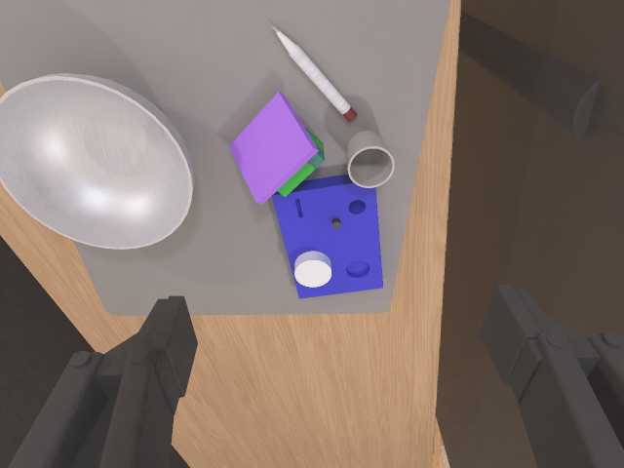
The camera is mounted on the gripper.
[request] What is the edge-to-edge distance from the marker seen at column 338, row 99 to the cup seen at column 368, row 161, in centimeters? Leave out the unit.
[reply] 2
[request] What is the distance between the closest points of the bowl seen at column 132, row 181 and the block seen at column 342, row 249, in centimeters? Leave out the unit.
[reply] 9
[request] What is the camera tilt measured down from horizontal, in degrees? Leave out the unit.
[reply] 52
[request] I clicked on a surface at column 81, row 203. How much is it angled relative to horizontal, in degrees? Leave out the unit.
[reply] 55
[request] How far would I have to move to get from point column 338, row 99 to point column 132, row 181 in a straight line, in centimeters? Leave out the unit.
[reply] 26
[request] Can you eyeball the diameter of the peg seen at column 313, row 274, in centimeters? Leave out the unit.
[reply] 5
